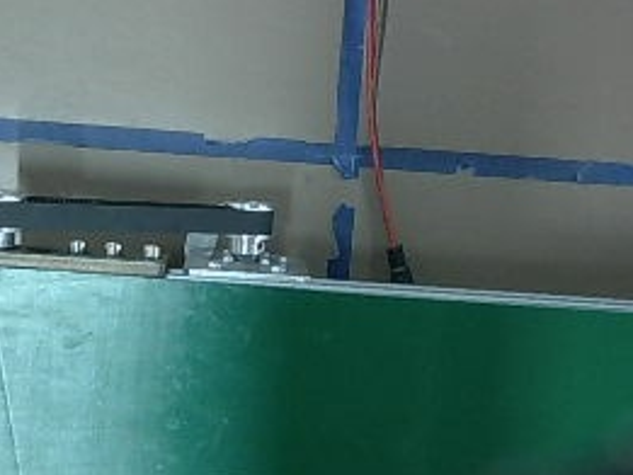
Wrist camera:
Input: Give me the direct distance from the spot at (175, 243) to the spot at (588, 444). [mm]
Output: 179
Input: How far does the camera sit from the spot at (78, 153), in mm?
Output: 489
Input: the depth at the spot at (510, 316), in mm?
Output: 436
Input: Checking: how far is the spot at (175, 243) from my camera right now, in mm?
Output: 451
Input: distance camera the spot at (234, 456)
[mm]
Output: 435
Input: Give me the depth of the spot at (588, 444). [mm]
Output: 443
